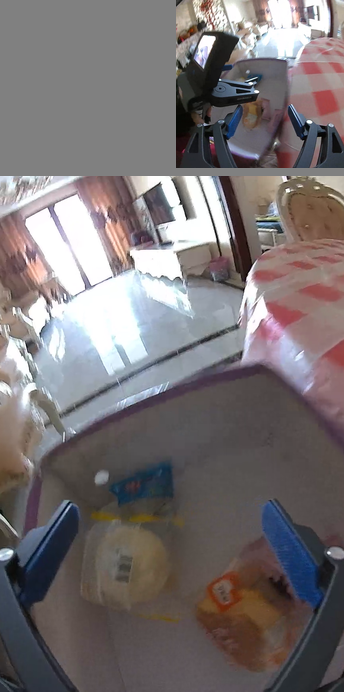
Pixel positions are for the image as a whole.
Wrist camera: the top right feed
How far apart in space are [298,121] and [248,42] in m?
2.163

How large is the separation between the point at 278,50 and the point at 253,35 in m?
1.008

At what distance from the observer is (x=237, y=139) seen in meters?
0.218

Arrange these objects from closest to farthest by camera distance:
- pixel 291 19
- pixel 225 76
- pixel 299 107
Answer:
pixel 299 107, pixel 225 76, pixel 291 19

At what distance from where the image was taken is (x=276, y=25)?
380.5 centimetres

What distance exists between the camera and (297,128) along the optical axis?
0.225ft

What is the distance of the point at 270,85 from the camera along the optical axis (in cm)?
34.2

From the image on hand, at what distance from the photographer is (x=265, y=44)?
2.435 m

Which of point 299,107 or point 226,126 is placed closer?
point 226,126

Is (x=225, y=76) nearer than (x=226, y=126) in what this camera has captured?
No

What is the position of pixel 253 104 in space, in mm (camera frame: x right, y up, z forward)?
(-22, -68, 255)

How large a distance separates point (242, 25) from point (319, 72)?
3622mm

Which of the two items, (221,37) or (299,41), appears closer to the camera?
(221,37)

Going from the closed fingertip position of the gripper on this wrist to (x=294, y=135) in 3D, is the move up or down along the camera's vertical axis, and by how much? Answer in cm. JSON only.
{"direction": "down", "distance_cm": 4.5}

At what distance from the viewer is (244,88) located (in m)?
0.139

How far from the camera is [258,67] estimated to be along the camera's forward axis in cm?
34.4

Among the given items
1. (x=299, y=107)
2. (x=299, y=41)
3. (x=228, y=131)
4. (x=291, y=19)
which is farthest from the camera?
(x=291, y=19)

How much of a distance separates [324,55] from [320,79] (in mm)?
146

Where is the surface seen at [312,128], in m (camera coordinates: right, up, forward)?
(0.049, -0.042, 0.054)

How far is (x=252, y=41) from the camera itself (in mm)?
2103

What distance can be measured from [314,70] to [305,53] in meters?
0.102

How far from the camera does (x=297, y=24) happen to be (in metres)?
3.342

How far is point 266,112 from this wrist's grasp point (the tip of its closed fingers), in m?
0.139

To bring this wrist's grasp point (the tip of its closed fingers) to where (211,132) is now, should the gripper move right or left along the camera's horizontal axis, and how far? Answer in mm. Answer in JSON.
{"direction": "left", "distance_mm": 59}

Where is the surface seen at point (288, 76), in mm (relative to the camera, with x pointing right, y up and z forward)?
(74, 20, 201)

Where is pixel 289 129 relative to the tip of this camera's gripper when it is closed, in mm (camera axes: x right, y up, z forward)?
(38, -37, -17)

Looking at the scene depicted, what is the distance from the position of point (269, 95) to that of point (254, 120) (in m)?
0.124
